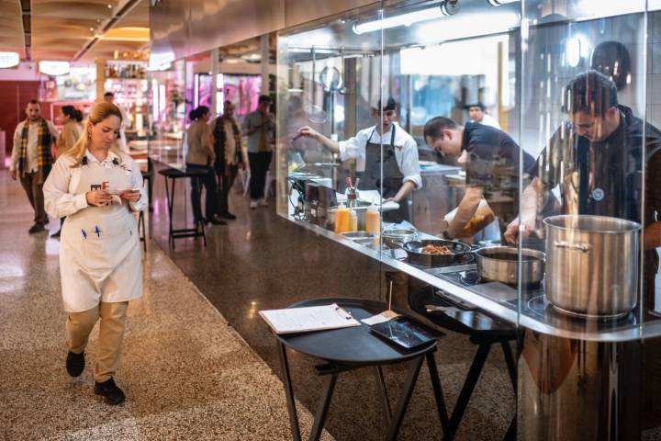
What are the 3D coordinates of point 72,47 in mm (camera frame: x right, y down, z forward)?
(-6443, -4330, 17922)

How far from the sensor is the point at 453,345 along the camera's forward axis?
2564 mm

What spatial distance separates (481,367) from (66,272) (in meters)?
2.28

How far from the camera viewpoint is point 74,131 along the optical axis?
29.3 feet

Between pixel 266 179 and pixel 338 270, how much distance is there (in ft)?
3.89

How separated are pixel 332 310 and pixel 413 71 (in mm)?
2750

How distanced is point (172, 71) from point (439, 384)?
18.2ft

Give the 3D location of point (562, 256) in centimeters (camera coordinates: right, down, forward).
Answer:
(67, 10, 206)

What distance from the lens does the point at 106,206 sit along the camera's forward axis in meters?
3.69

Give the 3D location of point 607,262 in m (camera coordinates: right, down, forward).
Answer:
(0.77, 0.12, 2.00)

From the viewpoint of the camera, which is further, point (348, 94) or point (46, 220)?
point (46, 220)

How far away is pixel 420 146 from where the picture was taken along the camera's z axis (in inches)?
149

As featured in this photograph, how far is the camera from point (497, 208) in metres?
2.90

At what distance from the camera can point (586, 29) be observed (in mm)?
2113

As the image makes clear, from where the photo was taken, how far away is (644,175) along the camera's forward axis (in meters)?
2.08

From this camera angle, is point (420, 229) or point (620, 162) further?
point (420, 229)

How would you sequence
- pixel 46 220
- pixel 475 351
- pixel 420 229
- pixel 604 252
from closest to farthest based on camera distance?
pixel 604 252
pixel 475 351
pixel 420 229
pixel 46 220

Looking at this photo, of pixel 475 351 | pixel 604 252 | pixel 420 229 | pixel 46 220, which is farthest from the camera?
pixel 46 220

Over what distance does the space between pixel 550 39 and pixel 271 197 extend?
2.58 m

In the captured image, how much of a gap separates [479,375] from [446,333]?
197mm

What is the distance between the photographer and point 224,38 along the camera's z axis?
5246 millimetres

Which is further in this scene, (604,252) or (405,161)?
(405,161)

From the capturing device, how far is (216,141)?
18.2 ft
